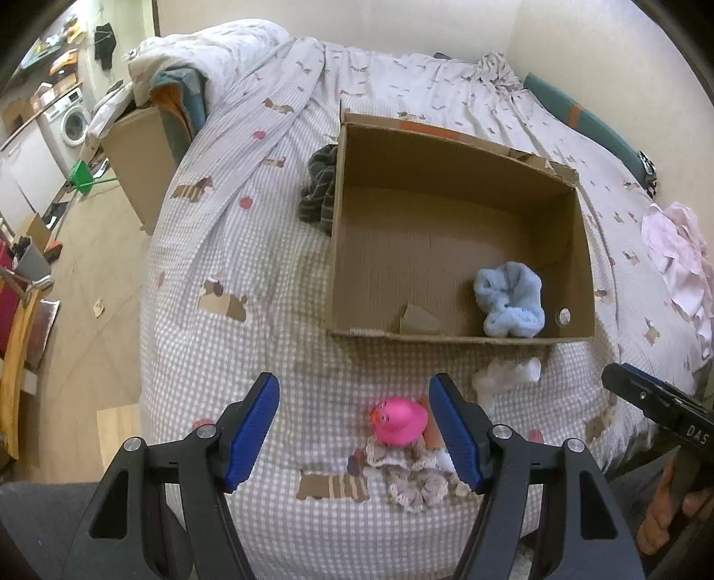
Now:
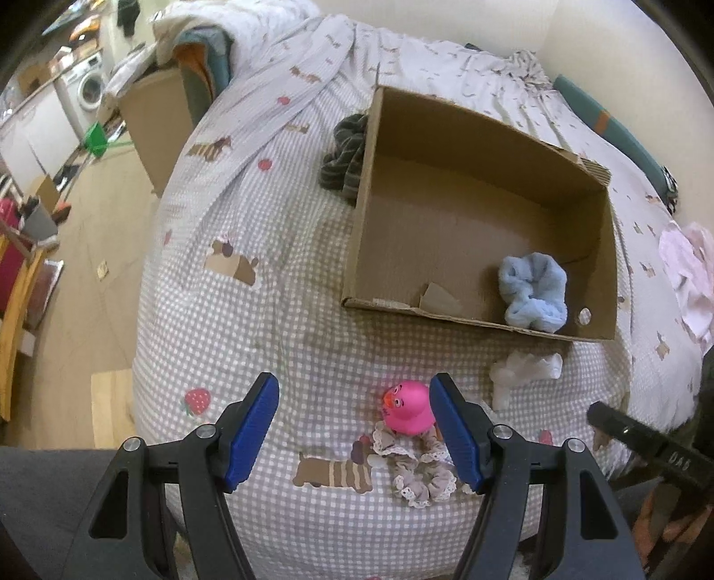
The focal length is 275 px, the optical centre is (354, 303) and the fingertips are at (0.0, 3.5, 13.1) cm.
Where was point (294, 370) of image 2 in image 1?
[288, 397]
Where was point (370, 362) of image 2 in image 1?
[357, 383]
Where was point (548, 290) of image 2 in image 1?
[523, 297]
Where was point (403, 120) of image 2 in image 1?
[368, 153]
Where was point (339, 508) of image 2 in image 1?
[341, 517]
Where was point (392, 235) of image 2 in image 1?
[369, 262]
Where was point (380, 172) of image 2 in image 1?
[354, 203]
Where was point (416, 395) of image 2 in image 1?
[401, 410]
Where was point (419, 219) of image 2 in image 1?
[393, 244]
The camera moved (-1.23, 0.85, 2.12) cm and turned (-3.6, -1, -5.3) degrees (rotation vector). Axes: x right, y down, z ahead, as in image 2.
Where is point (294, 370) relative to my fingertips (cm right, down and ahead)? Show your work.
In image 1: (288, 397)
Lens distortion: small
With the camera's turn undone = (288, 397) rotated by (3.6, 1, 5.3) degrees = (287, 372)
Parallax in x = 287 - 294 = -7 px, too small to triangulate
Estimated depth ≈ 21.1 cm
Right of the camera ≈ -4.8 cm
Down from the camera ≈ 5.3 cm
Offset = (right, down, depth) - fingertips = (-4.8, 5.3, 21.1) - (0.0, 3.5, 13.1) = (-4.8, 1.8, 8.0) cm
Would closing now pinch that exact spot? no
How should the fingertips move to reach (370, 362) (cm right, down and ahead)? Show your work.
In image 1: (357, 383)
Lens distortion: small
With the camera's turn undone = (357, 383) rotated by (3.6, 1, 5.3) degrees = (355, 365)
Parallax in x = 355 - 370 = -15 px
Pixels from centre = 355 - 354 = 1 px
Depth = (focal length * move right - pixels from centre * move ahead) / parallax = (275 * (-1.23) - 1 * 2.12) / (-15) = (-338.25 - 2.12) / (-15) = -340.37 / (-15) = 22.7 cm
Right of the camera = (x - centre x) * depth / focal length = (370 - 354) * 22.7 / 275 = 1.3 cm
Down from the camera = (y - centre y) * depth / focal length = (362 - 303) * 22.7 / 275 = 4.9 cm
Offset = (right, down, depth) - fingertips = (1.3, 4.9, 22.7) - (0.0, 3.5, 13.1) = (1.3, 1.4, 9.6) cm
Would closing now pinch that exact spot? no
